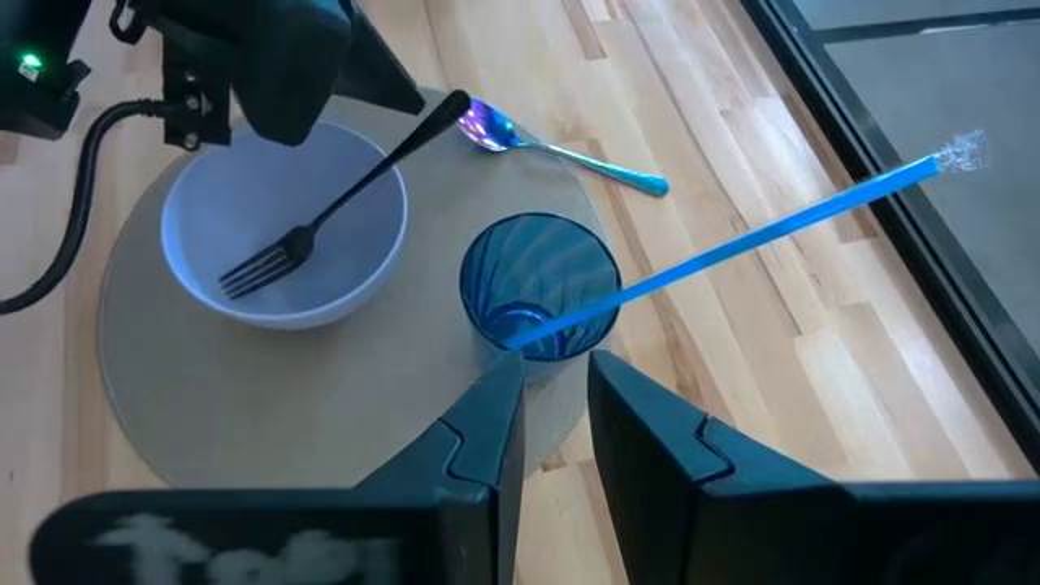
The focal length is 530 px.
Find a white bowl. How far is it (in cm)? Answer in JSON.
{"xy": [254, 187], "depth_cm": 36.6}
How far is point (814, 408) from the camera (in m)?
0.392
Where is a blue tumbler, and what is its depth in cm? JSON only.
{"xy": [540, 267], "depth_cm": 34.2}
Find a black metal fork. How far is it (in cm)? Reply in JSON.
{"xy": [283, 257], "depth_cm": 35.6}
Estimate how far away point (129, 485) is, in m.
0.323
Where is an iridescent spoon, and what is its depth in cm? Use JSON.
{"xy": [485, 124], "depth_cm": 45.1}
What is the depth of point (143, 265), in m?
0.384
